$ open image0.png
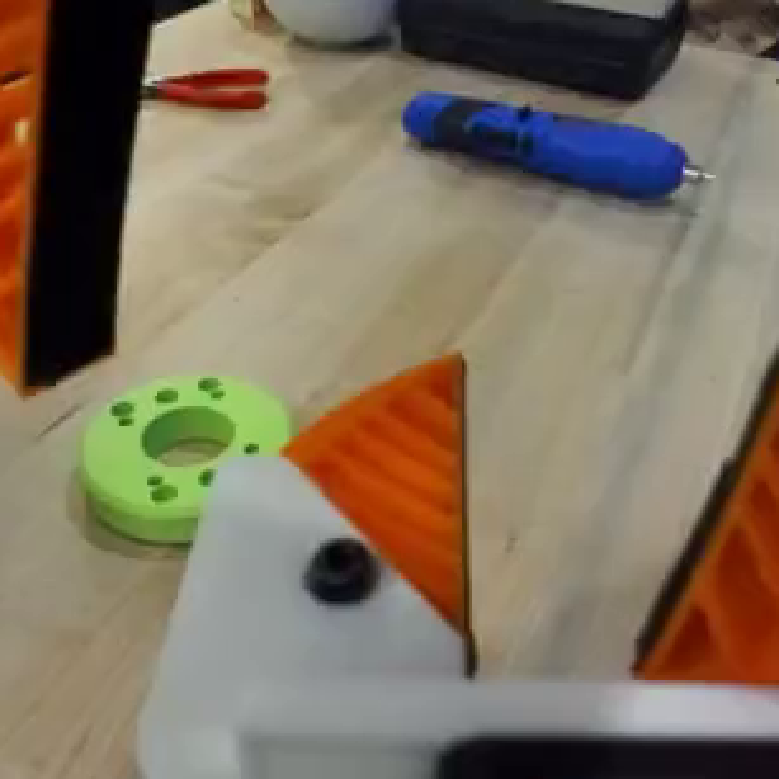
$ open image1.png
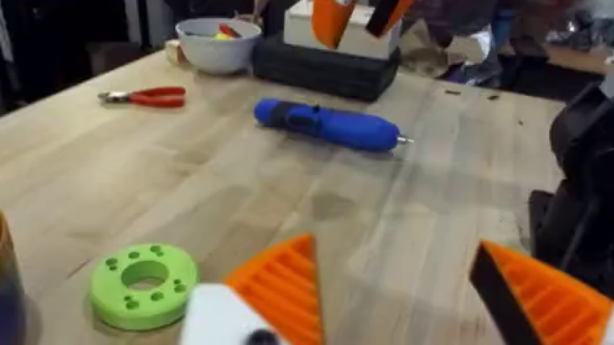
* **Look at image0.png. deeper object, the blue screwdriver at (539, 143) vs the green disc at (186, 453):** the blue screwdriver
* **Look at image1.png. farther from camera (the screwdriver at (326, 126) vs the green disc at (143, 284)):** the screwdriver
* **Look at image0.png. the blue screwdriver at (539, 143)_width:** 4.5 centimeters
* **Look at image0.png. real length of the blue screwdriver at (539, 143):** 21.3 centimeters
